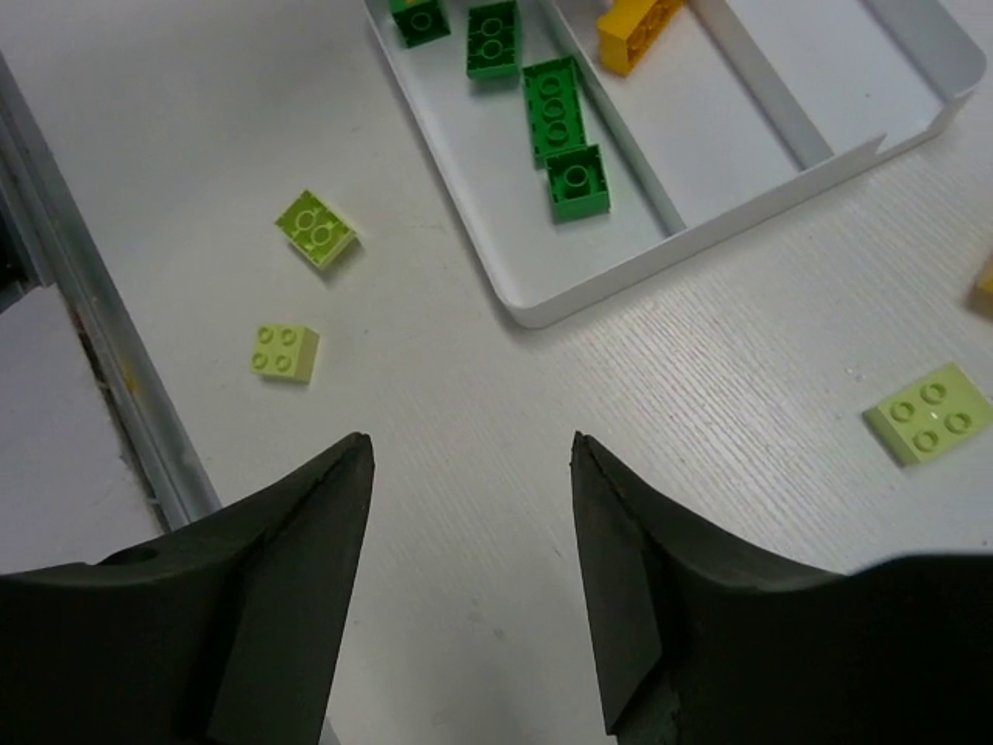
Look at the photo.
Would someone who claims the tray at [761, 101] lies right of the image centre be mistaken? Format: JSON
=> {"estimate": "no"}
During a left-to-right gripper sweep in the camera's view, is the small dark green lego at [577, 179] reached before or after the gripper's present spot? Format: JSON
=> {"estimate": "after"}
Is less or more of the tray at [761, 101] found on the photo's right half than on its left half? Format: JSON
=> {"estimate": "more"}
